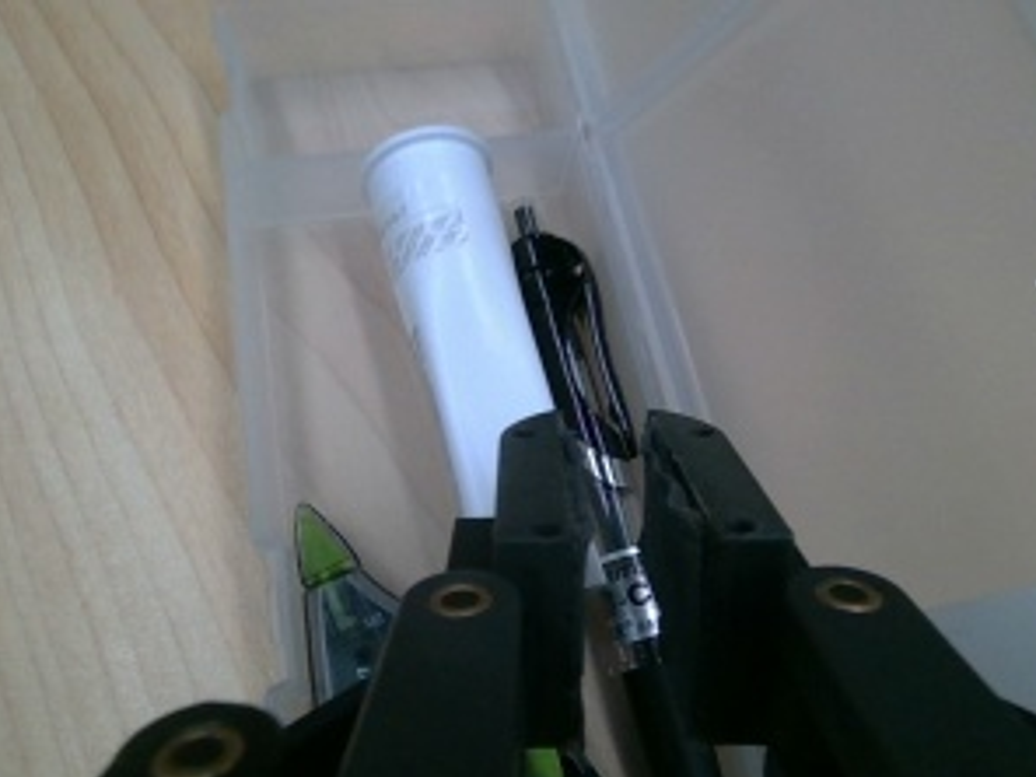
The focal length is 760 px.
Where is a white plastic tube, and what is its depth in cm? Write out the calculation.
Pixel: (446, 299)
Edge pixels: (414, 333), (519, 303)
Span in pixels = √((519 - 414)² + (333 - 303)²) = 109 px
Real span ≈ 1.8 cm
Depth = focal length × real span / span in pixels = 760 × 1.8 / 109 = 12.6 cm
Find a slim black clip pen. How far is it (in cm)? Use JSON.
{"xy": [582, 376], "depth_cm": 14.6}
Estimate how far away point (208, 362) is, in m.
0.15
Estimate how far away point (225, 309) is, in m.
0.15
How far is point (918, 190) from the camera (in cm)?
18.3
